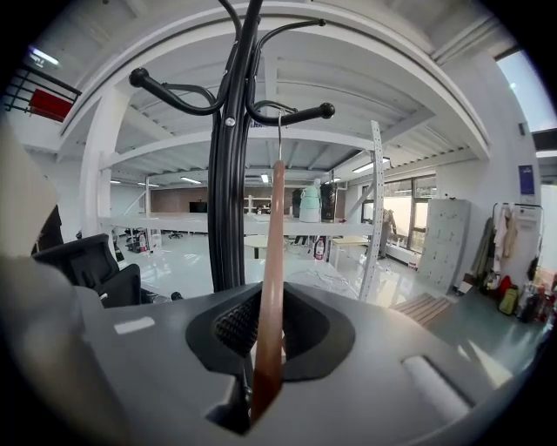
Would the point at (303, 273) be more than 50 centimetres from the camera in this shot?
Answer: yes
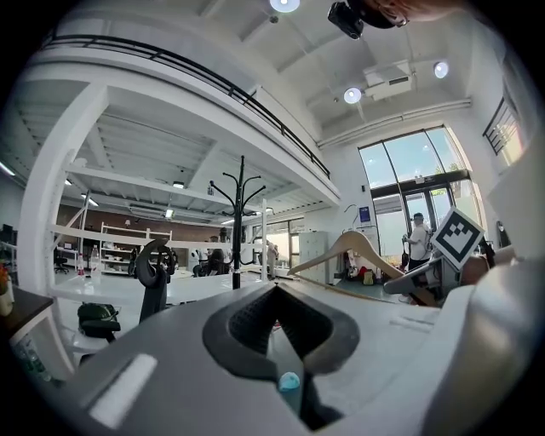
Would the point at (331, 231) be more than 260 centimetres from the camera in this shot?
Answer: yes
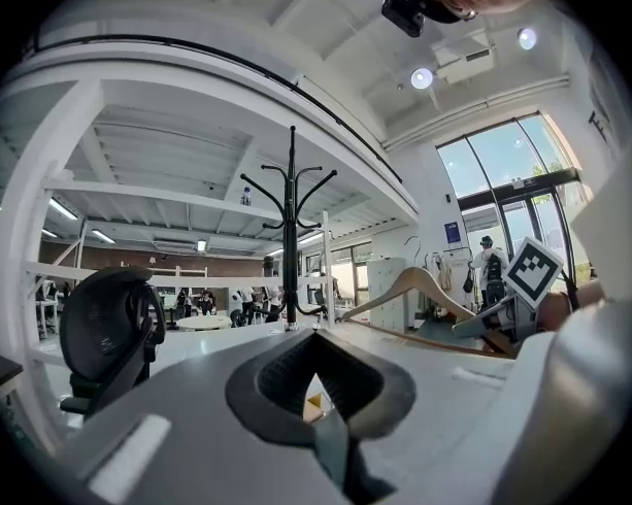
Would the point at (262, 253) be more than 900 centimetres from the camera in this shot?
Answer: no
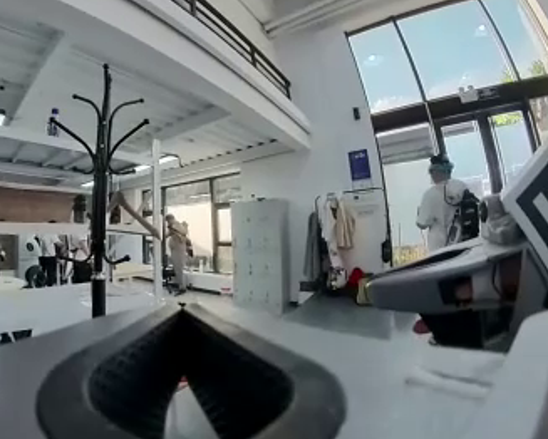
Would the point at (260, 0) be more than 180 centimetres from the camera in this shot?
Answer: yes
